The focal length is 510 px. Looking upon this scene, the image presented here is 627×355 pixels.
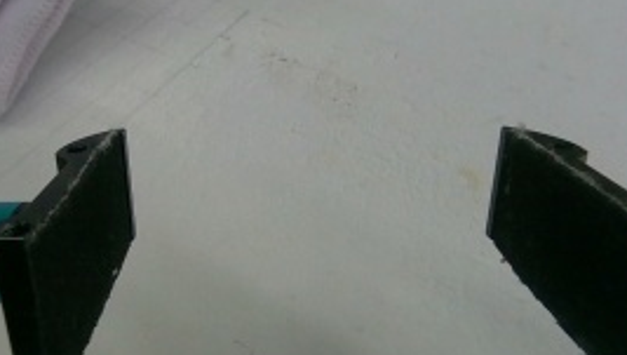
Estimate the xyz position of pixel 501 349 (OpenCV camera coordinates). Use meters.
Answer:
(0.051, 0.047, 0.149)

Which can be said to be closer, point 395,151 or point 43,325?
point 43,325

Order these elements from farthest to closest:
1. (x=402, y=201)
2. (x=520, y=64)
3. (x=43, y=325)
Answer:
(x=520, y=64) > (x=402, y=201) > (x=43, y=325)

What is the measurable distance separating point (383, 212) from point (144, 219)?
8.1 centimetres

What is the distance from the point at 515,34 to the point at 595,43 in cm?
3.4

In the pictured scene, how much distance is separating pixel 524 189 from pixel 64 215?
0.255 feet

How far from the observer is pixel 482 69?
226mm

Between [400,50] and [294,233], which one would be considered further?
[400,50]

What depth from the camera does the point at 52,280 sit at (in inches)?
2.65

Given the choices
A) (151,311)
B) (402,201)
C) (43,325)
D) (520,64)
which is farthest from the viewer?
(520,64)

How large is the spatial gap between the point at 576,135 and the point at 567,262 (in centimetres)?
13.5

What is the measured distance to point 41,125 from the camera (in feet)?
0.637

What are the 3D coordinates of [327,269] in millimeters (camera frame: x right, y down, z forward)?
(4, 28, 162)

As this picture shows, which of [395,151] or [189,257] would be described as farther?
[395,151]

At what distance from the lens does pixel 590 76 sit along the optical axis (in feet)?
0.744

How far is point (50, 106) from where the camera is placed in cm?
20.1

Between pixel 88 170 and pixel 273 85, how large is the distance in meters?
0.139

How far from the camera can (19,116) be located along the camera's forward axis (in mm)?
197

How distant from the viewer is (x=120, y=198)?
9.5 cm

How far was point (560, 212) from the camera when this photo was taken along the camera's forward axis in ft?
0.286

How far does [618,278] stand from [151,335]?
0.118 m

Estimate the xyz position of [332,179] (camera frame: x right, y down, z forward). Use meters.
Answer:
(0.006, 0.001, 0.184)

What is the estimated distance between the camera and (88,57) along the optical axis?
0.221 metres
